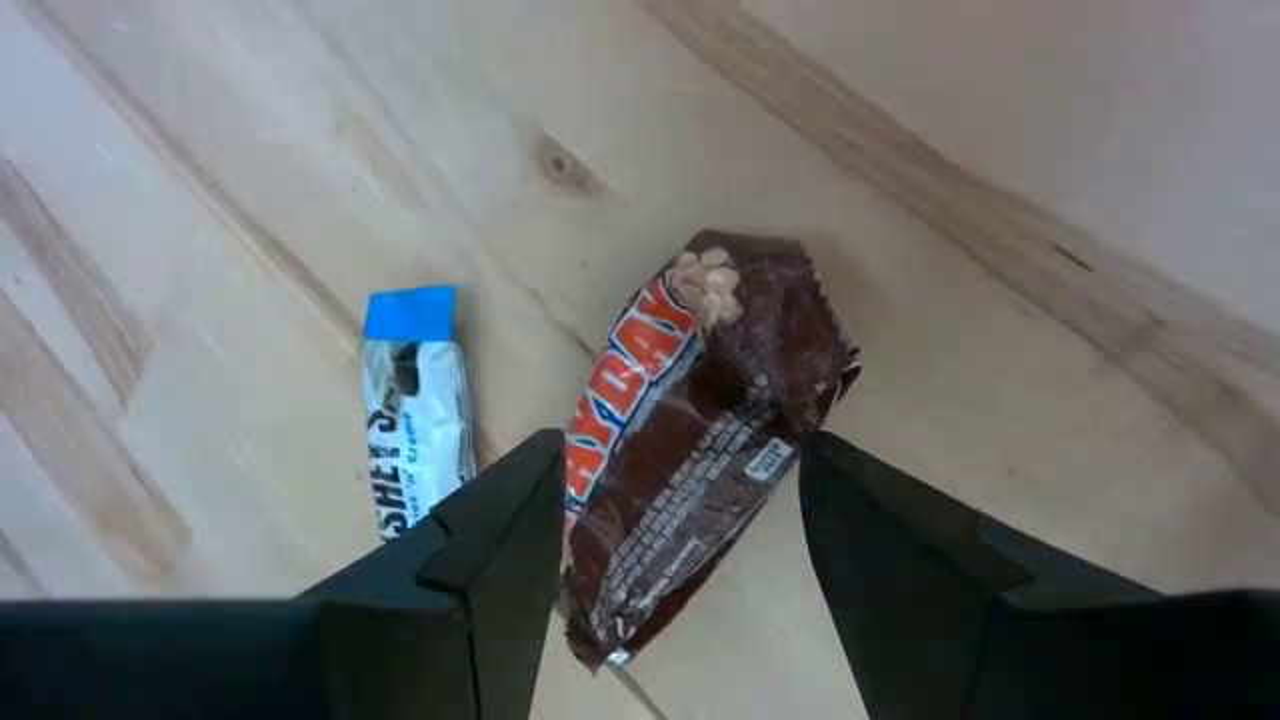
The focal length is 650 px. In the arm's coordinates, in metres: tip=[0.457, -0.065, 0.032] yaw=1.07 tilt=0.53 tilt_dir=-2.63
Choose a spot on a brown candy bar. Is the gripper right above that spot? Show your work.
Brown candy bar: pixel (701, 451)
Going straight down, the gripper lands at: (720, 452)
Error right in the picture ≈ -0.003 m
Error up in the picture ≈ -0.001 m
Picture right, in the arm's axes = (cos(yaw), sin(yaw)) = (cos(1.07), sin(1.07)) = (0.480, 0.877)
Picture up, in the arm's axes = (-sin(yaw), cos(yaw)) = (-0.877, 0.480)
Move = error right · picture right + error up · picture up = -0.003 · (0.480, 0.877) + (-0.001) · (-0.877, 0.480) = (-0.001, -0.003) m
New position = tip + move = (0.457, -0.065) + (-0.001, -0.003) = (0.456, -0.068) m
Length of the move = √((-0.001)² + (-0.003)²) = 0.003 m
Lined up (within 0.02 m)? 0.003 < 0.02, so yes
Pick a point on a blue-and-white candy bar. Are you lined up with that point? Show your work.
Blue-and-white candy bar: pixel (411, 409)
Going straight down, the gripper lands at: (720, 452)
Error right in the picture ≈ -0.078 m
Error up in the picture ≈ 0.001 m
Picture right, in the arm's axes = (cos(yaw), sin(yaw)) = (cos(1.07), sin(1.07)) = (0.480, 0.877)
Picture up, in the arm's axes = (-sin(yaw), cos(yaw)) = (-0.877, 0.480)
Move = error right · picture right + error up · picture up = -0.078 · (0.480, 0.877) + 0.001 · (-0.877, 0.480) = (-0.038, -0.068) m
New position = tip + move = (0.457, -0.065) + (-0.038, -0.068) = (0.419, -0.133) m
Length of the move = √((-0.038)² + (-0.068)²) = 0.078 m
Lined up (within 0.02 m)? 0.078 ≥ 0.02, so no
